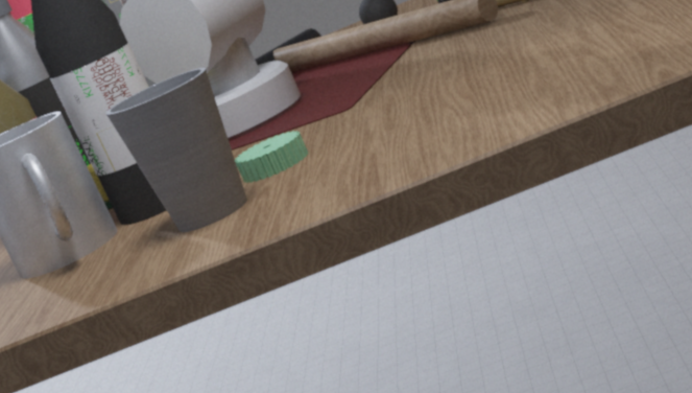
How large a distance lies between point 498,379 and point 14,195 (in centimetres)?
117.3

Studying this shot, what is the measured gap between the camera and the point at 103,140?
37.57 inches

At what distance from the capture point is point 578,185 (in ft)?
8.72

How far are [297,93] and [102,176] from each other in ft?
0.76

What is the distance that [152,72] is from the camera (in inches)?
44.15

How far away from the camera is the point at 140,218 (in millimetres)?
969

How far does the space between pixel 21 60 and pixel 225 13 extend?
0.17 m

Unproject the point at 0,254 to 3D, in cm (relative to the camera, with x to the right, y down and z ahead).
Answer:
(-26.9, 4.5, 107.3)

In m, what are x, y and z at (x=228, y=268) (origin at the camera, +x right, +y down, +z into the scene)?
(-0.067, 0.041, 0.783)

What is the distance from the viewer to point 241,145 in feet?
3.53

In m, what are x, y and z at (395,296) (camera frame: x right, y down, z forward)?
(0.088, 0.180, 2.496)

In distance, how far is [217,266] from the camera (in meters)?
0.78

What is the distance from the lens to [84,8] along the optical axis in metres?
0.94

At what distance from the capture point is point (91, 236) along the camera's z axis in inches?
37.12

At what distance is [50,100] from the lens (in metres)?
1.10

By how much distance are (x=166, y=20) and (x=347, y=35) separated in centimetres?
20.0

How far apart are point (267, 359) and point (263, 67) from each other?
1355 millimetres

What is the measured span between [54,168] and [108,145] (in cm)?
4.4
